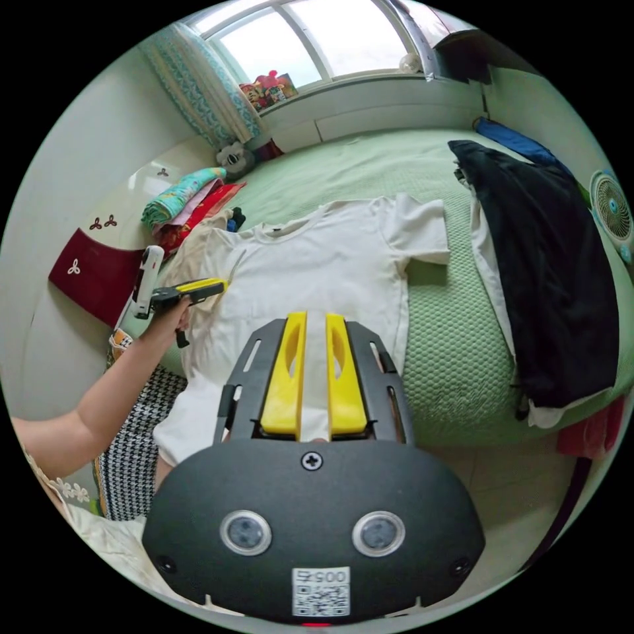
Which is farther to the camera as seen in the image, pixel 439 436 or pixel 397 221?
pixel 397 221

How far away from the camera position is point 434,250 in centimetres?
19.4

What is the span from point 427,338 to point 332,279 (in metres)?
0.159

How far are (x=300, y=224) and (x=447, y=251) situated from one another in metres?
0.310

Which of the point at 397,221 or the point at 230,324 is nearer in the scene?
the point at 397,221

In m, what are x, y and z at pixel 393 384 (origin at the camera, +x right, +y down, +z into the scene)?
(0.034, 0.027, 0.072)

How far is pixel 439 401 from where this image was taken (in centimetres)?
15.8

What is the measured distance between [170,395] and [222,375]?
0.555 metres

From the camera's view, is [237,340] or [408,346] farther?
[237,340]

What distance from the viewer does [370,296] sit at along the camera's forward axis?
231 mm

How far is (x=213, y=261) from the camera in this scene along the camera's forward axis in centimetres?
41.7

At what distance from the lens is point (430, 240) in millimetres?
229

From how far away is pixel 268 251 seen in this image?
387 mm

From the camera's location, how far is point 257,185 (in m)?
0.790

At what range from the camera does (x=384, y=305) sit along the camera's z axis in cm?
21.6

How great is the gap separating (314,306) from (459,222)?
27.9 cm

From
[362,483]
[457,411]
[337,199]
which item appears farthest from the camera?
[337,199]

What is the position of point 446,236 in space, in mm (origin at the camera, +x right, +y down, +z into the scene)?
(198, -126, 220)

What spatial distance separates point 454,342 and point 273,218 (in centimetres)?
50.0

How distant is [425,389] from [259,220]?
1.854 ft

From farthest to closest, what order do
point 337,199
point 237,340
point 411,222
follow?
point 337,199 > point 237,340 > point 411,222

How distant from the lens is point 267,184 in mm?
715

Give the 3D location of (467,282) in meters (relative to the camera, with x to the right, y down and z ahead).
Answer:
(0.196, -0.049, 0.187)
